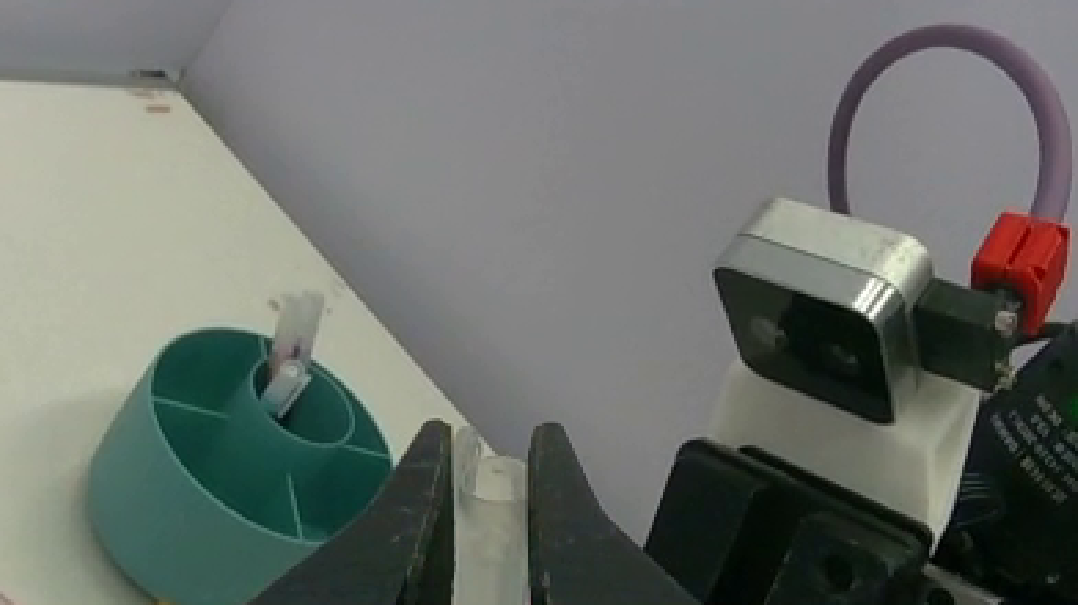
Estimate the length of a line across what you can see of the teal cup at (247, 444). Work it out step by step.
True size ≈ 14.3 cm
Edge pixels: (122, 570), (322, 370)
Size in the image = √((322 - 122)² + (570 - 370)²) = 283 px
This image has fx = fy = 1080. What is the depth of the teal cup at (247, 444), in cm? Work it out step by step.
Depth = focal length · true size / size in the image = 1080 · 14.3 / 283 = 54.6 cm
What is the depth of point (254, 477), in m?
0.548
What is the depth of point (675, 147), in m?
0.832
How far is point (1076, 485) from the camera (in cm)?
26.5
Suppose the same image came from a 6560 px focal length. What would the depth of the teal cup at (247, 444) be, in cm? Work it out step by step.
Depth = focal length · true size / size in the image = 6560 · 14.3 / 283 = 331.5 cm
